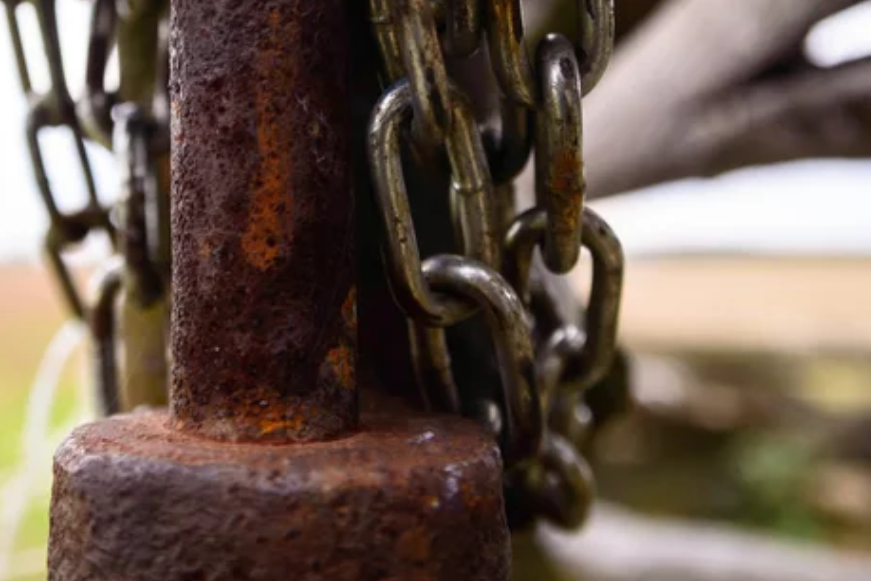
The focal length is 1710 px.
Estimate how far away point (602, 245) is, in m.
0.240
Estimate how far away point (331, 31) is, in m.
0.226
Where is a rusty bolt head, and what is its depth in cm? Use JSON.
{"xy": [277, 547], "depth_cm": 20.1}
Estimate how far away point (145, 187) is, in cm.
28.0
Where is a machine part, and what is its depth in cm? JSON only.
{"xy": [270, 352], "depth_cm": 21.8}
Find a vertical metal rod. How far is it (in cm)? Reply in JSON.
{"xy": [257, 150], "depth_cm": 22.0}
